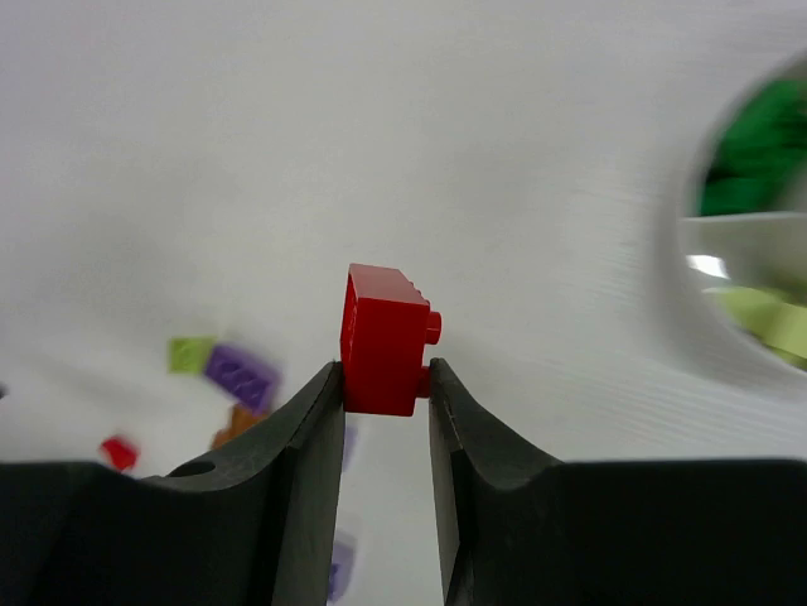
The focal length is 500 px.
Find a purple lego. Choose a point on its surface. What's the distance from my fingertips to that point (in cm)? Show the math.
Where the fingertips would meet: pixel (388, 371), depth ~ 14.9 cm
Purple lego: pixel (233, 369), depth ~ 39.4 cm
Forward = object depth - fingertip depth = 39.4 - 14.9 = 24.5 cm
Right of the fingertips ~ -13.1 cm
Down from the fingertips ~ 3.0 cm
Distance = sqrt(forward**2 + right**2 + down**2) = sqrt(24.5**2 + (-13.1)**2 + 3.0**2) = 27.9 cm
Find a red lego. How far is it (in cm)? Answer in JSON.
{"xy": [391, 322], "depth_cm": 13.3}
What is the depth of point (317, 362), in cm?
39.0
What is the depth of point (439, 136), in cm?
35.8
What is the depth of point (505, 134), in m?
0.341
